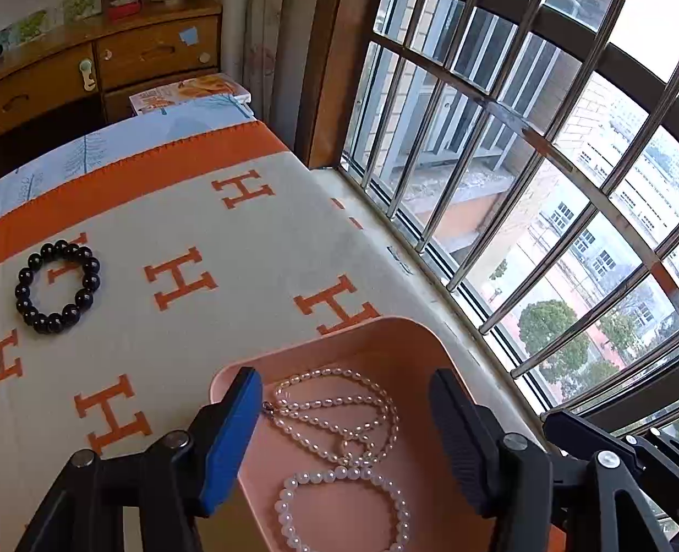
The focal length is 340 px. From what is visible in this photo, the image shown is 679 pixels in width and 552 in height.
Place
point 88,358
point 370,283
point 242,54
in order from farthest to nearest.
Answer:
point 242,54 > point 370,283 > point 88,358

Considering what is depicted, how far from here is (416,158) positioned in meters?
0.67

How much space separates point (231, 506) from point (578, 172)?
53.4 centimetres

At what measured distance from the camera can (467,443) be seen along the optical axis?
77 millimetres

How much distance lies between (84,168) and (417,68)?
0.60 meters

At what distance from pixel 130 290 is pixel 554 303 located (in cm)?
59.0

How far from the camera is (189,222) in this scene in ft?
0.87

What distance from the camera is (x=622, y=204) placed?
0.34m

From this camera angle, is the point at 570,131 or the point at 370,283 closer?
the point at 370,283

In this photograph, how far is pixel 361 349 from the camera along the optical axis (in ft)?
0.69

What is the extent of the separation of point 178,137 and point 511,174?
497 mm

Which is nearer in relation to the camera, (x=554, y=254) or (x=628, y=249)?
(x=628, y=249)

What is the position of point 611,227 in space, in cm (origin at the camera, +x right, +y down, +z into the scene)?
(38.4, -7.3, 36.3)

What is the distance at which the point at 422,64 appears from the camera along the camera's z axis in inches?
21.31

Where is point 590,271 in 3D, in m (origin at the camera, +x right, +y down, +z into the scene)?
(0.382, -0.011, 0.413)

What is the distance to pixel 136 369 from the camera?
185 millimetres

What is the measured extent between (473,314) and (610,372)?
317 millimetres

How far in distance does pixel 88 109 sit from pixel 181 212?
2.462 ft

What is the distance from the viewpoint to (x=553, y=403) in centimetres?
54.7

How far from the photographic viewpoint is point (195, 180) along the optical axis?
296 millimetres

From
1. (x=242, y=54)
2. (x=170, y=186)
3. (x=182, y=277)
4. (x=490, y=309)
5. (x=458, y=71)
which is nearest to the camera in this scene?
(x=182, y=277)

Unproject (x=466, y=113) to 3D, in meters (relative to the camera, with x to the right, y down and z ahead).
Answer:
(0.227, -0.293, 0.528)

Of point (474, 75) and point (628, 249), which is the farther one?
point (474, 75)
